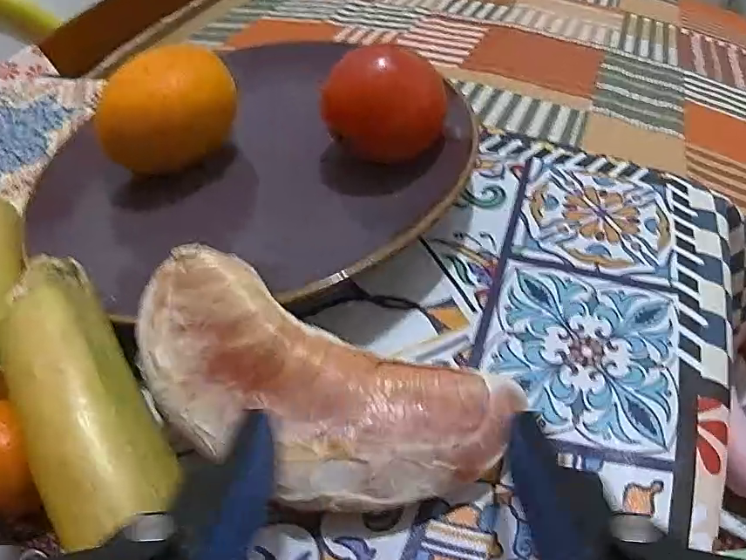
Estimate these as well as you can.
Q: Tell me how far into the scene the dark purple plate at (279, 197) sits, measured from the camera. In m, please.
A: Roughly 0.207 m from the viewpoint.
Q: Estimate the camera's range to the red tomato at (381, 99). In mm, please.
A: Around 184 mm.
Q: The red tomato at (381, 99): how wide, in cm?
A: About 4.7 cm across.
